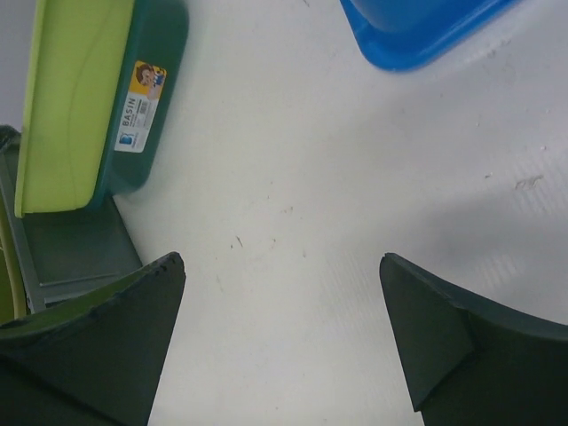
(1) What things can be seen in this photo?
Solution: Green plastic containers, a label, a blue plastic object, a pale surface, gripper fingers
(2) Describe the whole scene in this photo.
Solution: A pale, scuffed surface fills most of the view, with two dark gripper fingers reaching in from the bottom corners. Green plastic containers, one with a label, are at the left, and part of a blue plastic object is at the top right.
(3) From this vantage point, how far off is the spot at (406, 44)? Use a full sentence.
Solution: The depth of the spot at (406, 44) is 26.2 cm.
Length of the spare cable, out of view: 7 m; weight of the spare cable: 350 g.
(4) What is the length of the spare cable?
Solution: The spare cable is 7 m long.
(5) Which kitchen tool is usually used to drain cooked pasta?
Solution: A colander
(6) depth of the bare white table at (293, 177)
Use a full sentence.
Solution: The depth at the bare white table at (293, 177) is 35.8 cm.
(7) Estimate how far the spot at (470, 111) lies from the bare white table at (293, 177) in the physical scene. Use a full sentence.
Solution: Between the bare white table at (293, 177) and the spot at (470, 111), the distance is 17.1 cm.
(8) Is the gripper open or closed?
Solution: Open
